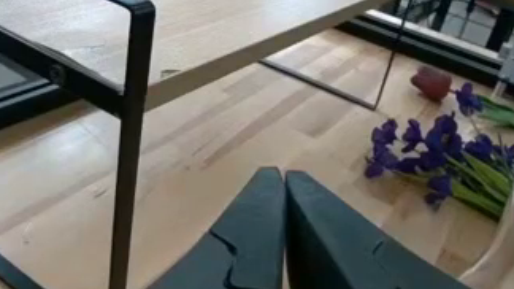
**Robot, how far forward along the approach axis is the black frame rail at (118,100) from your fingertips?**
3.2in.

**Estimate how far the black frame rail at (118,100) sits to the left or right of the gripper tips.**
2.2in left.

